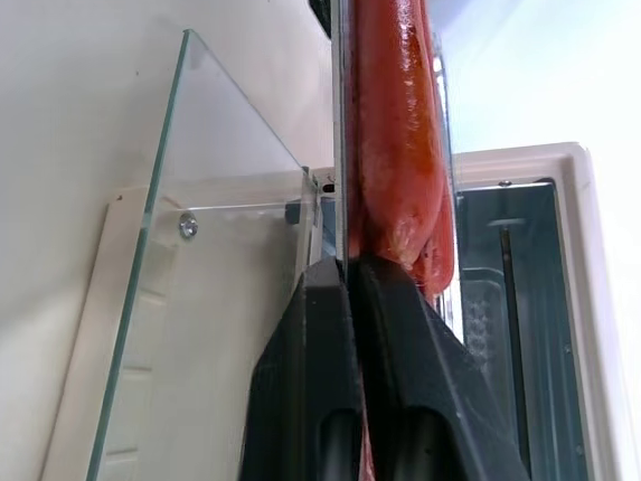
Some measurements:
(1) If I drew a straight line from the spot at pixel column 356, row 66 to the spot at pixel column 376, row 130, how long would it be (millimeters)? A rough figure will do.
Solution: Roughly 17 mm.
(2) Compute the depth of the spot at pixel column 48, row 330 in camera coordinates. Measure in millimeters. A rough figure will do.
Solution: Roughly 162 mm.
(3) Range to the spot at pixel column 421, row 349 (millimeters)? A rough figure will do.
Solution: Roughly 64 mm.
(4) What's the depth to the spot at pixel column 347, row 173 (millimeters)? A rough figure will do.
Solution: Roughly 94 mm.
